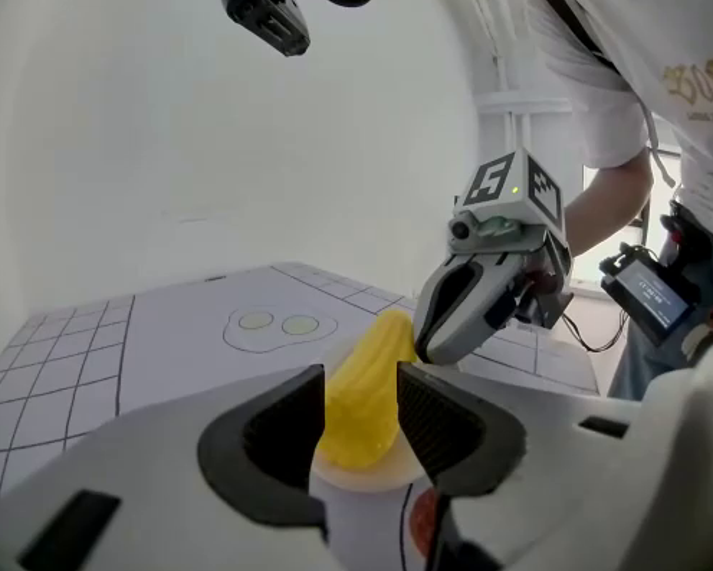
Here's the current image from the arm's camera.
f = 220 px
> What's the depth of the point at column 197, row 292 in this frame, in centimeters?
Close to 32.8 cm.
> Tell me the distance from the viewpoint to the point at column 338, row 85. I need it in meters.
Around 0.473 m.
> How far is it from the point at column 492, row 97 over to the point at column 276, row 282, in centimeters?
About 262.1 cm apart.
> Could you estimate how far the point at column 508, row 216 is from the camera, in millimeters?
It's roughly 147 mm from the lens.
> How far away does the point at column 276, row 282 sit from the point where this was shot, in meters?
Close to 0.396 m.
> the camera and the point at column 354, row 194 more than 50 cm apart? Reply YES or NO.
YES
